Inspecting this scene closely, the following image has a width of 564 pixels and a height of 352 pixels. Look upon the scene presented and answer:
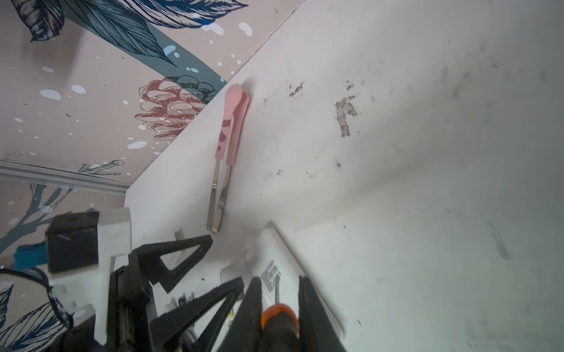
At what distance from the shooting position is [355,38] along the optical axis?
0.24 meters

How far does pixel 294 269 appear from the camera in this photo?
20.8 cm

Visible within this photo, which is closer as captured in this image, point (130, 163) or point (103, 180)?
point (130, 163)

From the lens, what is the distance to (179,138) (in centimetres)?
52.8

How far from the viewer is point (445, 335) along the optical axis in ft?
0.45

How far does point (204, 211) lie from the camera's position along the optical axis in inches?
14.58

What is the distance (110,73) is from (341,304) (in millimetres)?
574

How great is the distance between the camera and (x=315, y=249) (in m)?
0.21

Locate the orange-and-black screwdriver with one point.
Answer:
[279,317]

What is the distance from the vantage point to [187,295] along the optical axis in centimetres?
34.6

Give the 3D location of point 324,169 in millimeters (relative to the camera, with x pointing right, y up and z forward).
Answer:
(50, 3, 228)

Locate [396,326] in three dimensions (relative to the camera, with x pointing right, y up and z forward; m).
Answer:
(0.091, -0.114, 0.156)

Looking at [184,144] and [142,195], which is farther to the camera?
[142,195]

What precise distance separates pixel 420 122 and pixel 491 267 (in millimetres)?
112

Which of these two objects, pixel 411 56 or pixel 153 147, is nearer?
pixel 411 56

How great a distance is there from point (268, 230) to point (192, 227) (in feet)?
0.69

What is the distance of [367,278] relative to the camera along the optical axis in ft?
0.58

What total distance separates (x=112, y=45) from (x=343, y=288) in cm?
53.6
